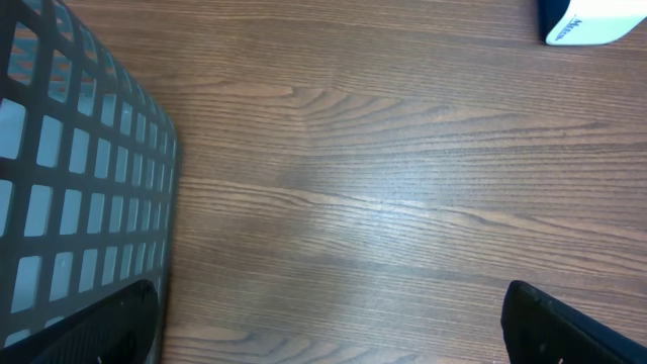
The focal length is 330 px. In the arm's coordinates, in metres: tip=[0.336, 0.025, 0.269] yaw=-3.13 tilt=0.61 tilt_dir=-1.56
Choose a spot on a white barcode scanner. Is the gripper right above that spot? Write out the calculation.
White barcode scanner: at (580, 21)
Where the gripper would land: (323, 251)
Offset right in the picture ≈ 0.278 m
Offset up in the picture ≈ 0.248 m
Picture right, in the arm's axes = (cos(yaw), sin(yaw)) = (cos(-3.13), sin(-3.13)) = (-1.000, -0.012)
Picture up, in the arm's axes = (-sin(yaw), cos(yaw)) = (0.012, -1.000)
Move = offset right × picture right + offset up × picture up = 0.278 × (-1.000, -0.012) + 0.248 × (0.012, -1.000) = (-0.275, -0.251) m
Goal = tip + move = (0.336, 0.025) + (-0.275, -0.251) = (0.061, -0.226) m
Distance to move = √((-0.275)² + (-0.251)²) = 0.372 m
Lined up (within 0.02 m)? 0.372 ≥ 0.02, so no
